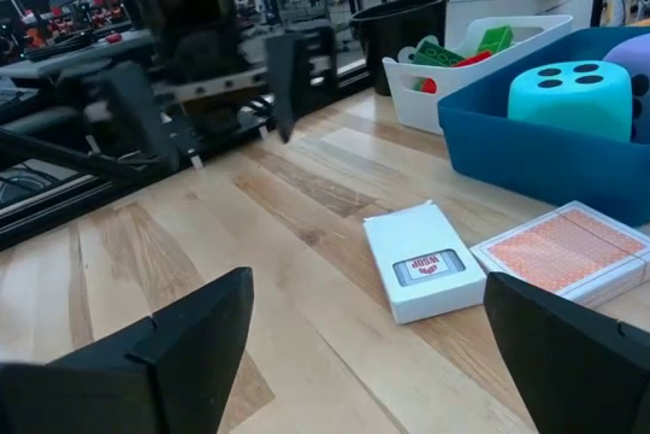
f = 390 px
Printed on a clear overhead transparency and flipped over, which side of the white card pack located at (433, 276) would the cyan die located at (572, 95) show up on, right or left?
Left.

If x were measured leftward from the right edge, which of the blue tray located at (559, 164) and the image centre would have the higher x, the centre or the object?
The centre.

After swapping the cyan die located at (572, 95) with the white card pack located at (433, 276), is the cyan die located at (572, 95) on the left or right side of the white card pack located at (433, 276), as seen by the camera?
Left.

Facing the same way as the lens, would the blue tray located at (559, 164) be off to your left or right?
Right.

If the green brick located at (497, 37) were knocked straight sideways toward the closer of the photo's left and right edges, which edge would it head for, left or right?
Right.

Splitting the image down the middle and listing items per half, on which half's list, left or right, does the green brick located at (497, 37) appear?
Right.

